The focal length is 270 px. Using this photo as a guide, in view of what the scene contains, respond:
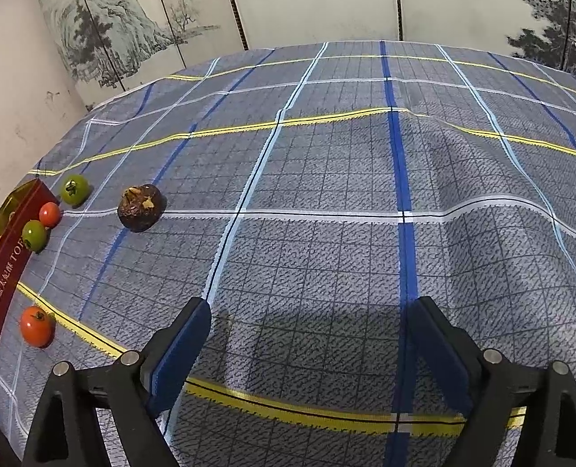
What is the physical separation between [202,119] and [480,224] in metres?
0.297

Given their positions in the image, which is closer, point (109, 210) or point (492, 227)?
point (492, 227)

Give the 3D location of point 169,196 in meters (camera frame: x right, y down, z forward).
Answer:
(-0.098, -0.030, 0.211)

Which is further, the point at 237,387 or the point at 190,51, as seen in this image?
the point at 190,51

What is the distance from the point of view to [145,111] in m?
0.394

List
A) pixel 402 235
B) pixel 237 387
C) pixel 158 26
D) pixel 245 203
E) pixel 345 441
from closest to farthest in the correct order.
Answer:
1. pixel 345 441
2. pixel 237 387
3. pixel 402 235
4. pixel 245 203
5. pixel 158 26

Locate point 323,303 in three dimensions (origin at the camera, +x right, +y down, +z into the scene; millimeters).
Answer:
(16, 34, 127)

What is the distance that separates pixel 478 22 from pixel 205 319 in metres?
0.841

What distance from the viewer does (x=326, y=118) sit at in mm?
227

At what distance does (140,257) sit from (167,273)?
33 mm

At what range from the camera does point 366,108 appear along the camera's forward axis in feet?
0.734

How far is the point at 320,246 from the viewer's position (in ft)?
0.483

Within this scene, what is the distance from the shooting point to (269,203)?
0.177m

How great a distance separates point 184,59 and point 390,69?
1.096 meters

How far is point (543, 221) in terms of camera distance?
0.312 ft

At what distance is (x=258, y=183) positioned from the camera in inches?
7.58

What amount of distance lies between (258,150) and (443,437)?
227 mm

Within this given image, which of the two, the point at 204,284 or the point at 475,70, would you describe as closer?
the point at 204,284

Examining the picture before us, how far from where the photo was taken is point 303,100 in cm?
26.5

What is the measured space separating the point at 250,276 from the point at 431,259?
95 mm

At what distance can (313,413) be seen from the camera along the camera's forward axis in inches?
3.79

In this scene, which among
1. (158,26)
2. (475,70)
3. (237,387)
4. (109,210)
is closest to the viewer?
(237,387)

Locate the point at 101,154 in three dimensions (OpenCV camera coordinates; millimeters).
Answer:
(-283, -114, 330)
